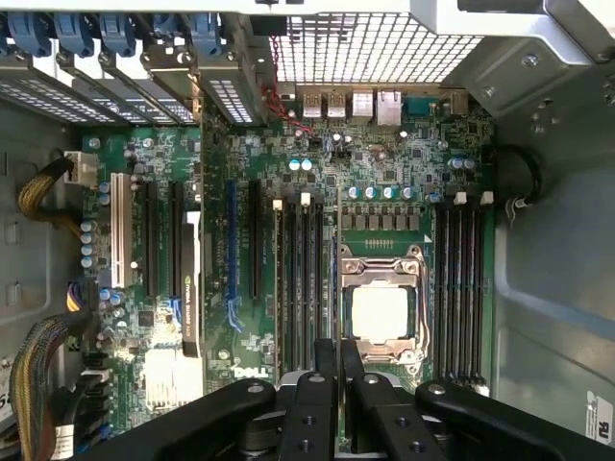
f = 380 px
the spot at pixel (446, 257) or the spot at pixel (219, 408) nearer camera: spot at pixel (219, 408)
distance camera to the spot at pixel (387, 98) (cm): 26.2
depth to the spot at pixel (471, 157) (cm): 29.4
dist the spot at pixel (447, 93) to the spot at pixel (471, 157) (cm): 5.5
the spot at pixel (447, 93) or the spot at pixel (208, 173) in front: spot at pixel (208, 173)
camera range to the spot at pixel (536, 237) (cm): 24.5
